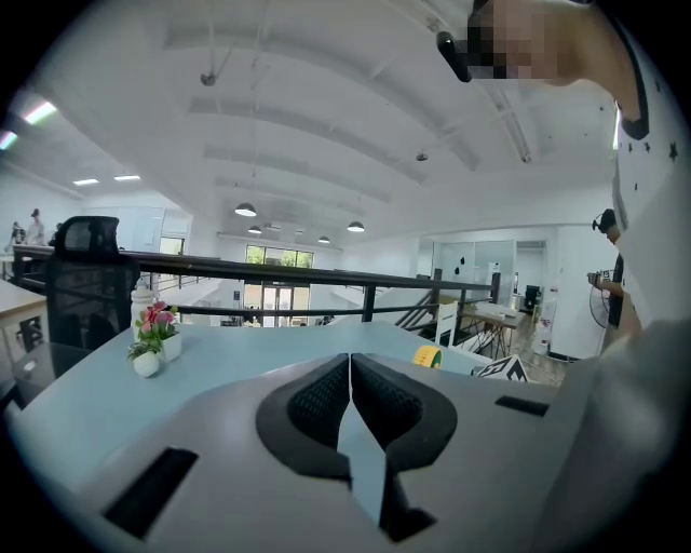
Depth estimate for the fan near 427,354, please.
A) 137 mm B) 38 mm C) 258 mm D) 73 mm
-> C
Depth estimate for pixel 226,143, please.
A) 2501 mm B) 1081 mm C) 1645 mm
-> A
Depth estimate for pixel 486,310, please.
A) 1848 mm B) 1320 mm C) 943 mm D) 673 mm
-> B
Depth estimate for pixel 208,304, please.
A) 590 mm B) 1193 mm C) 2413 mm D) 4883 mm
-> D
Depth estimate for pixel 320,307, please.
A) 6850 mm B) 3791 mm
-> A
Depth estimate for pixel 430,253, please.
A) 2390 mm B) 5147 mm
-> B
